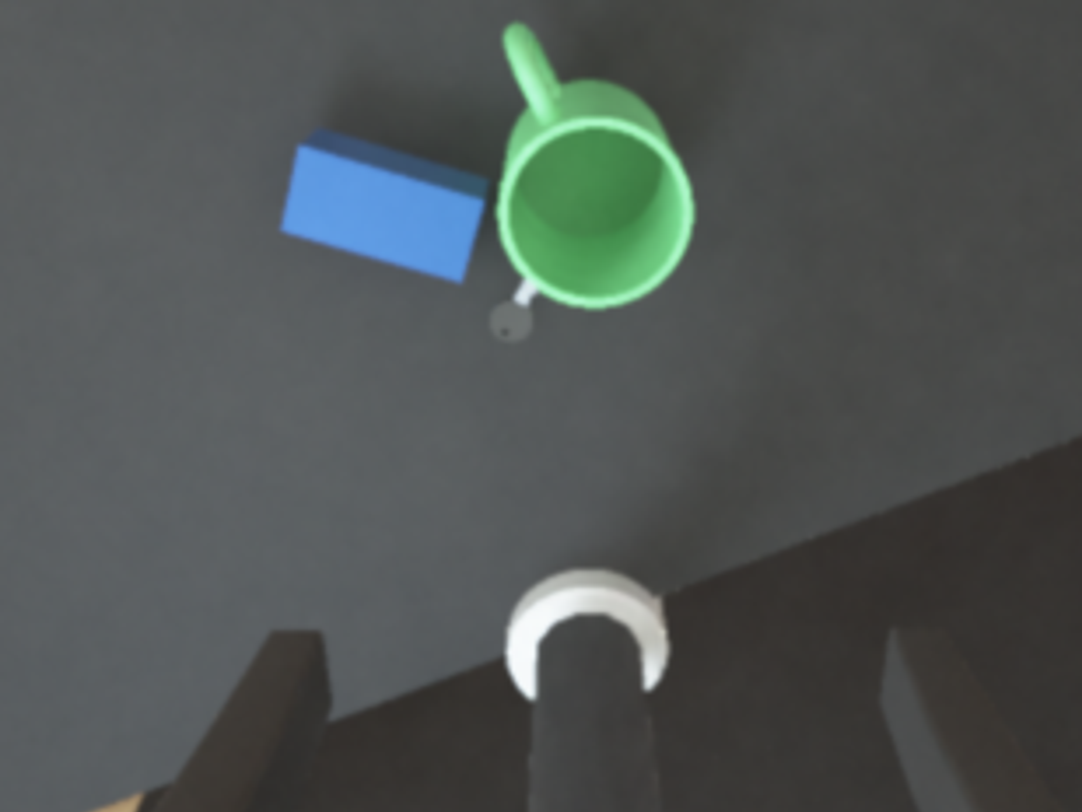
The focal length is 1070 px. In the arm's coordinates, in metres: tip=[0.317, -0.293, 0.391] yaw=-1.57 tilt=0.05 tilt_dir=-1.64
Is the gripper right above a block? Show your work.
Block: pixel (383, 204)
Where the gripper would land: (567, 124)
Error right in the image ≈ -0.082 m
Error up in the image ≈ -0.027 m
Image right, in the arm's axes = (cos(yaw), sin(yaw)) = (cos(-1.57), sin(-1.57)) = (0.001, -1.000)
Image up, in the arm's axes = (-sin(yaw), cos(yaw)) = (1.000, 0.001)
Move = error right × image right + error up × image up = -0.082 × (0.001, -1.000) + (-0.027) × (1.000, 0.001) = (-0.027, 0.082) m
New position = tip + move = (0.317, -0.293) + (-0.027, 0.082) = (0.290, -0.211) m
Distance to move = √((-0.027)² + 0.082²) = 0.086 m
Lined up (within 0.02 m)? 0.086 ≥ 0.02, so no
